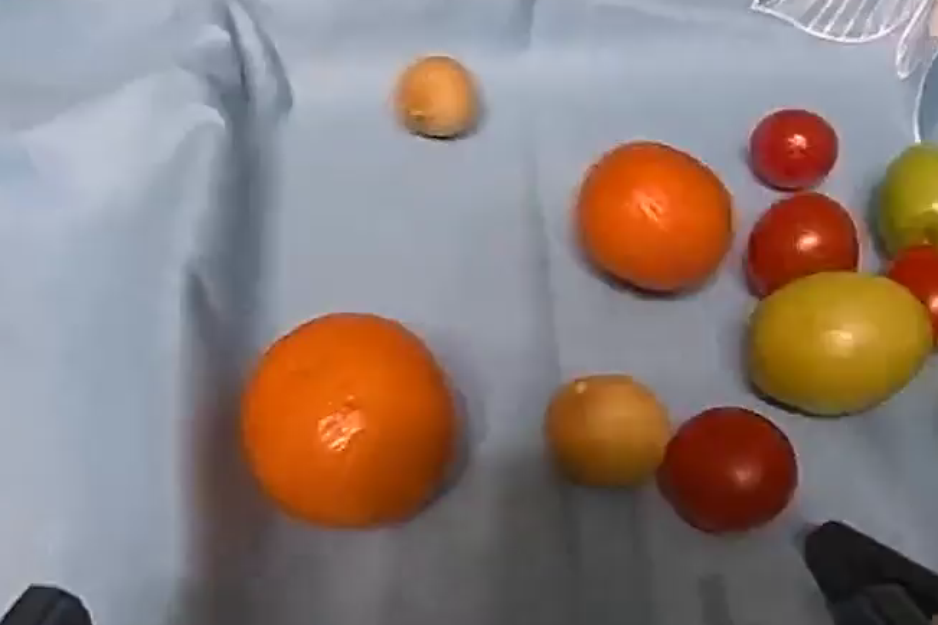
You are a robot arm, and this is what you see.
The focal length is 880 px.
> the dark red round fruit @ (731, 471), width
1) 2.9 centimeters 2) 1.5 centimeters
1
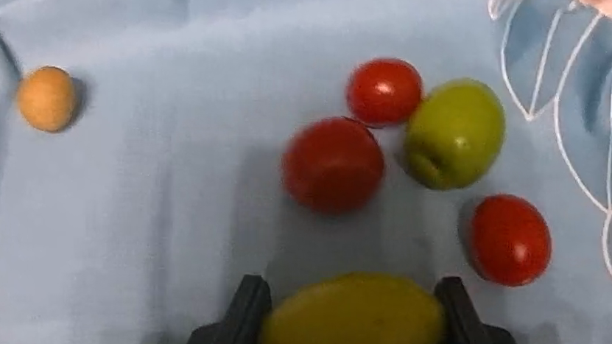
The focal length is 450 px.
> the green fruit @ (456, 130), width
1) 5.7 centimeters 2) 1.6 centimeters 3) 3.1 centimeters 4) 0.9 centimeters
3
